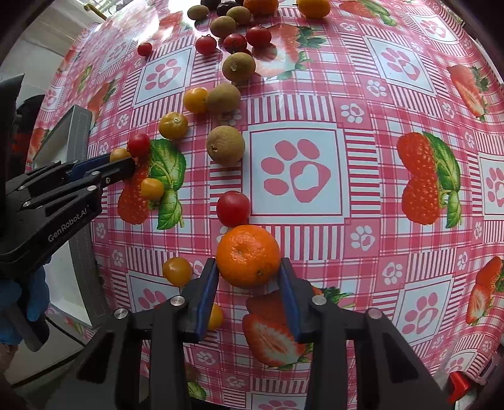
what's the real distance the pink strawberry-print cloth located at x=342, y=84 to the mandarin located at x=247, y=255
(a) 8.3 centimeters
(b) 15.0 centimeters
b

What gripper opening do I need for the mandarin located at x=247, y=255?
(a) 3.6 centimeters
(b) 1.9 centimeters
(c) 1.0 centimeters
a

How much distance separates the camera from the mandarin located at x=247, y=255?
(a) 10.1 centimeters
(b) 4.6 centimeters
a

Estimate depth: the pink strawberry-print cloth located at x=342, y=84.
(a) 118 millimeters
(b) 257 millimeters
a

